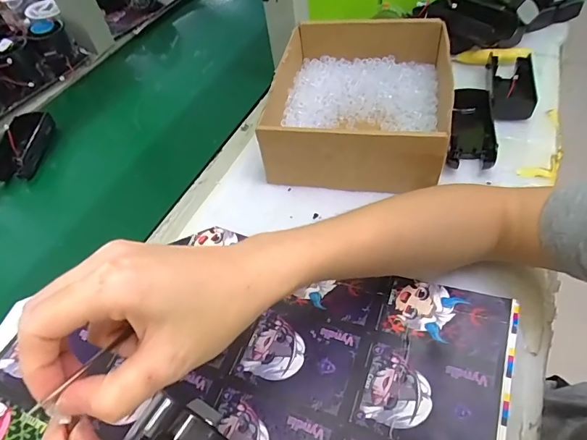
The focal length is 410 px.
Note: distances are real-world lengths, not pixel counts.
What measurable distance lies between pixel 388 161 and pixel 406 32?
194mm

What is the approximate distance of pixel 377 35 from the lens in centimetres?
47.8

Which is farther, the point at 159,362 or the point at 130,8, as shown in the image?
the point at 130,8

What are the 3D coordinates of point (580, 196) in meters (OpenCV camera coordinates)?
(0.178, -0.015, 0.255)

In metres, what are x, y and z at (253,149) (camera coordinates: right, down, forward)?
(-0.042, -0.074, 0.428)

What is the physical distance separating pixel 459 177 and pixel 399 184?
0.061 meters

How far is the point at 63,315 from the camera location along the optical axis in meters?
0.165

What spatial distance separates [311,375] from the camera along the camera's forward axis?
295 millimetres

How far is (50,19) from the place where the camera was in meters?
0.622

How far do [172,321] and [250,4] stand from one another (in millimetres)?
826

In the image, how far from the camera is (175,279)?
0.591 ft

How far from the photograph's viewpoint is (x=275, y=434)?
27.3 cm

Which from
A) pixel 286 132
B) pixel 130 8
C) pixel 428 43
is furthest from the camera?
pixel 130 8

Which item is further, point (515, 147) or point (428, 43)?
point (428, 43)

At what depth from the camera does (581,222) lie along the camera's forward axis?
243 millimetres

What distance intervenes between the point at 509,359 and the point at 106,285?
252 millimetres

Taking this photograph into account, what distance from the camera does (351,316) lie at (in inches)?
12.41

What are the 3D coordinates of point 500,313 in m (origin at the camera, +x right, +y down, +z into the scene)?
(0.145, 0.066, 0.288)

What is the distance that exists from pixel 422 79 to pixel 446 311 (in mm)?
273

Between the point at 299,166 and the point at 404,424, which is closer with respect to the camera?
the point at 404,424

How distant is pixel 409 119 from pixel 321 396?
0.978 ft

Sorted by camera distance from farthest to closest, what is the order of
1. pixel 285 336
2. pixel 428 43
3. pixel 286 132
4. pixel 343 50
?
pixel 343 50 > pixel 428 43 > pixel 286 132 > pixel 285 336

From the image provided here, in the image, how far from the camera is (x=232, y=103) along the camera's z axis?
609mm
